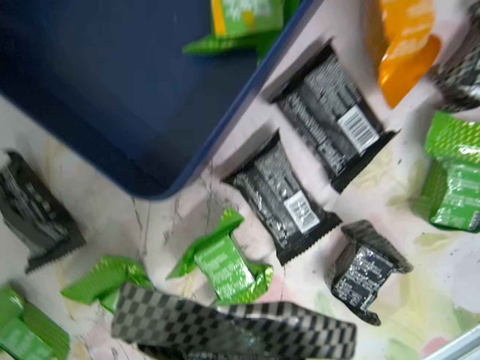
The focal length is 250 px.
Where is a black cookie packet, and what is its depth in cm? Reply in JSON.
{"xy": [16, 196], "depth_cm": 17.7}
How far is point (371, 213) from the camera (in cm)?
19.2
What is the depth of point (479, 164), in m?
0.166
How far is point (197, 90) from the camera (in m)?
0.177
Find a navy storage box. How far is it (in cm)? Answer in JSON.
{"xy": [87, 62], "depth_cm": 17.7}
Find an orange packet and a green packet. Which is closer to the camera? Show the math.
Orange packet: at (403, 49), depth ~ 14.3 cm
Green packet: at (477, 153), depth ~ 16.6 cm
Compare the depths: 14.3 < 16.6
Answer: orange packet
